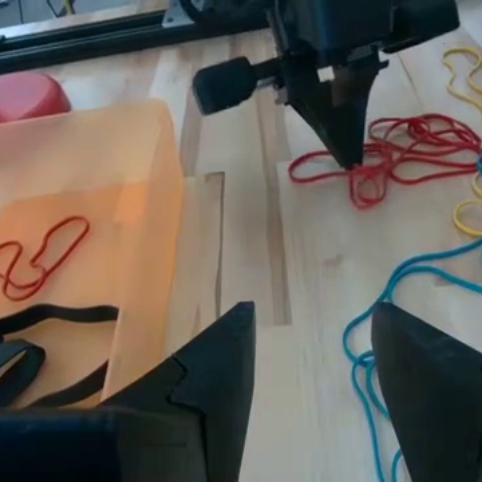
Measured only along the gripper's pointing direction, how far away from the fingertips is the bin at <44, 201>? Roughly is fine.
259 mm.

how far left or right do the fingers have to go to be in line with the bin at <44, 201>
Roughly is fine.
207 mm to the left.

